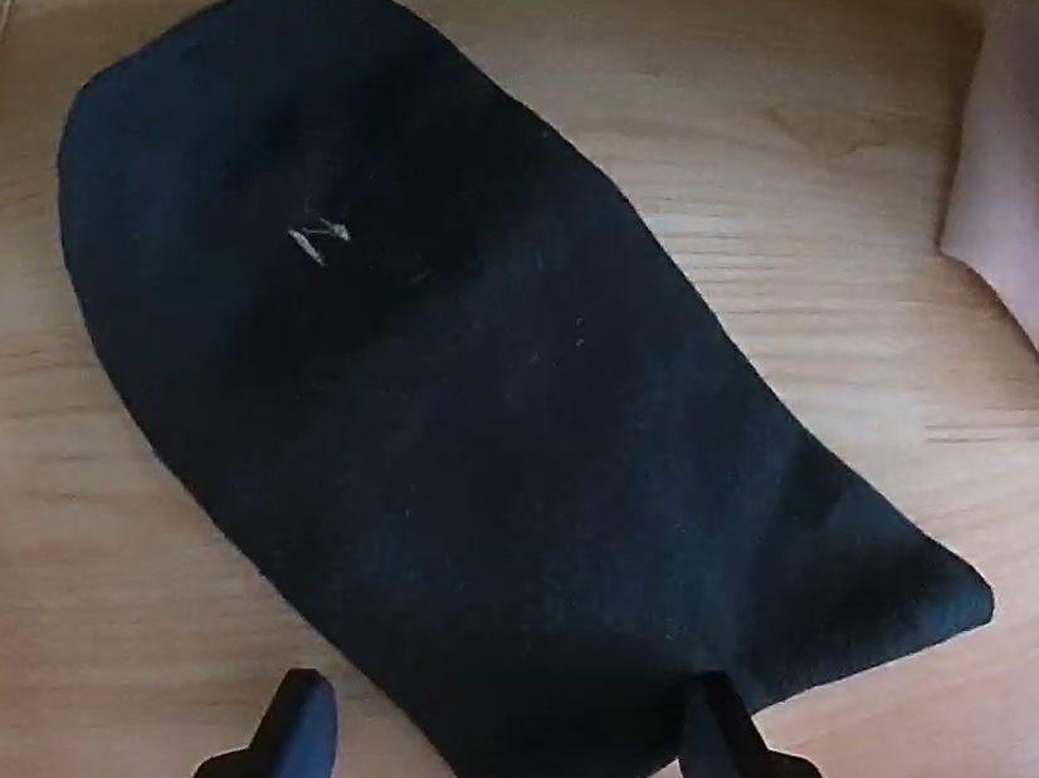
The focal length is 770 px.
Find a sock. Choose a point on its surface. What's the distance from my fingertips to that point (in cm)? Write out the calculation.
Where the fingertips would meet: at (498, 691), depth ≈ 13.1 cm
Sock: at (454, 382), depth ≈ 11.9 cm
Ahead = object depth - fingertip depth = 11.9 - 13.1 = -1.2 cm
Right of the fingertips ≈ -0.7 cm
Down from the fingertips ≈ -5.1 cm
Distance = sqrt(ahead^2 + right^2 + down^2) = sqrt((-1.2)^2 + (-0.7)^2 + (-5.1)^2) = 5.3 cm
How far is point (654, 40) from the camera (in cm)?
13.3
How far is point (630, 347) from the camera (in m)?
0.124
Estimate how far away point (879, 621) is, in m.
0.123
